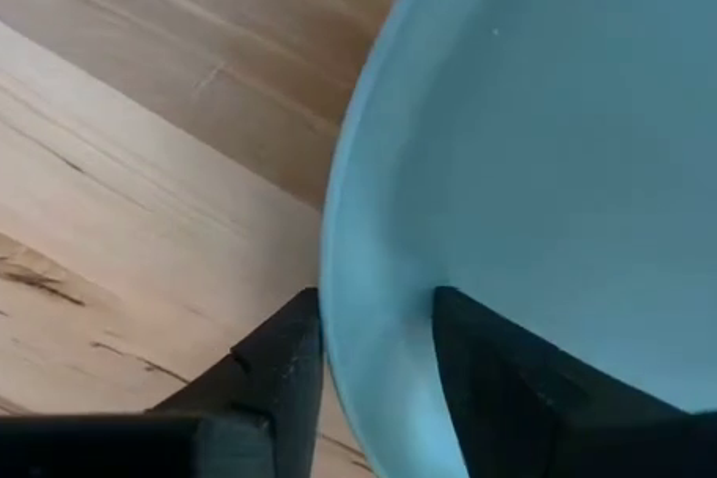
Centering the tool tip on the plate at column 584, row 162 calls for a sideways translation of 3.6 cm to the right.
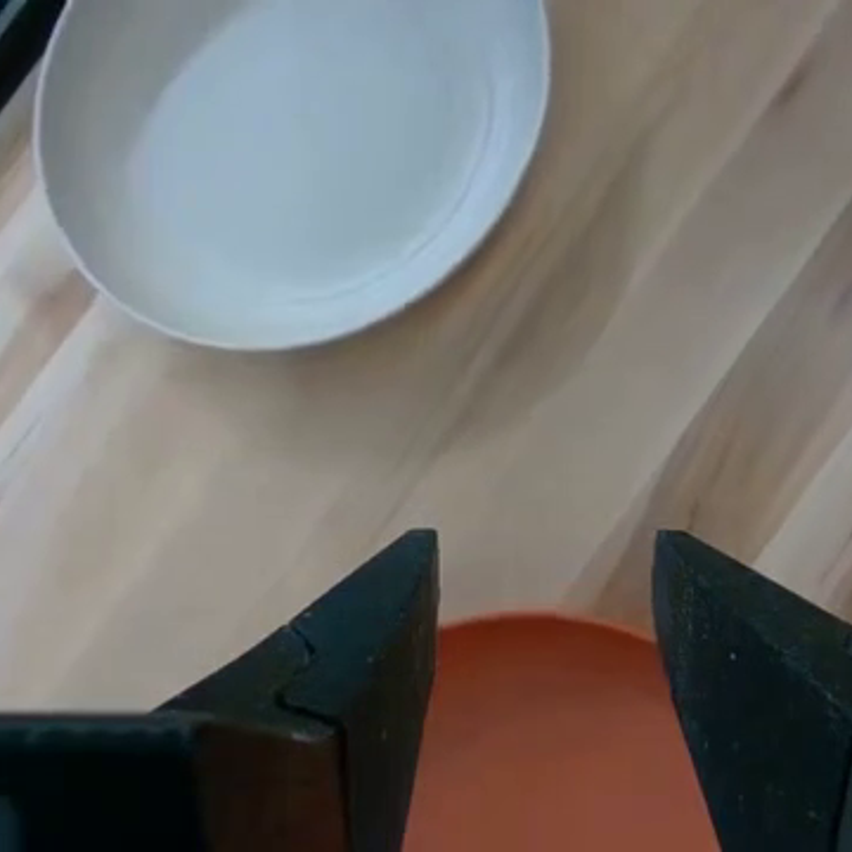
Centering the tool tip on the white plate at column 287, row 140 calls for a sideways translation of 9.1 cm to the left.
